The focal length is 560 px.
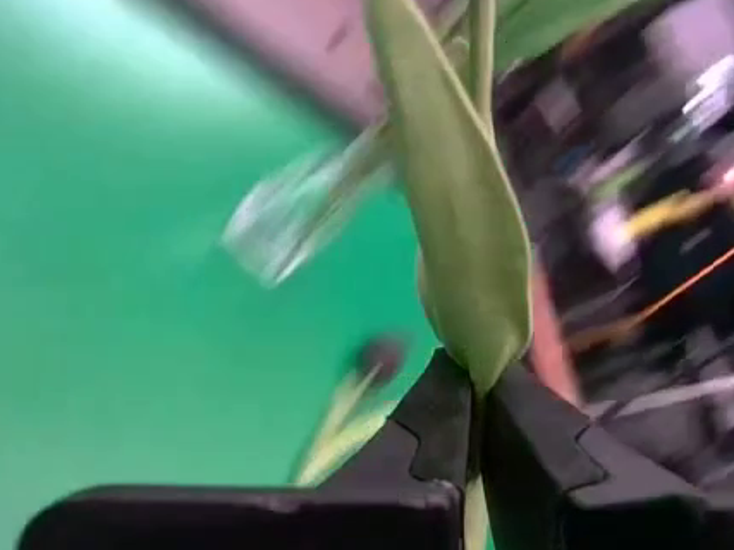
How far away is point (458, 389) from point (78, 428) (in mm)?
221

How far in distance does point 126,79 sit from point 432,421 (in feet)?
1.14

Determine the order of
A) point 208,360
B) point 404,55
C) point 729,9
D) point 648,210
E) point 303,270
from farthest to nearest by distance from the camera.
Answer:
point 729,9 → point 648,210 → point 303,270 → point 208,360 → point 404,55

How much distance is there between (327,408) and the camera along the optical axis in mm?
367

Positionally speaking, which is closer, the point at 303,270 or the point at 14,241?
the point at 14,241

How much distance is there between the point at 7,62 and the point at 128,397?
0.18m

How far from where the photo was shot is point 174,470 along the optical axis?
0.894 feet

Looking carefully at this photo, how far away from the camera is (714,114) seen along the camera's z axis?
9.033 ft

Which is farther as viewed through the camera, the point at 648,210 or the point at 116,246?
the point at 648,210

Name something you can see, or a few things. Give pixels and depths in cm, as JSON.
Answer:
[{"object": "green leaf", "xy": [452, 219], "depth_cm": 9.8}]

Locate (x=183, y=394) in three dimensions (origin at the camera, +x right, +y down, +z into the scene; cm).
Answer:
(-9.4, 6.2, 29.3)

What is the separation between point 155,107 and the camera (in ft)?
1.18

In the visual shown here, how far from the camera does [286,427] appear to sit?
335mm

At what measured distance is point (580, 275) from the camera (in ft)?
7.27

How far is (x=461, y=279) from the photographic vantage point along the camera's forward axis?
0.10 metres

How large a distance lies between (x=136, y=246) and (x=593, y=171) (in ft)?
7.56

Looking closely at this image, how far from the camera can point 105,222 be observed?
0.30 metres

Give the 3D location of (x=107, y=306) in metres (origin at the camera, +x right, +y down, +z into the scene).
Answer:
(-0.127, 0.016, 0.281)
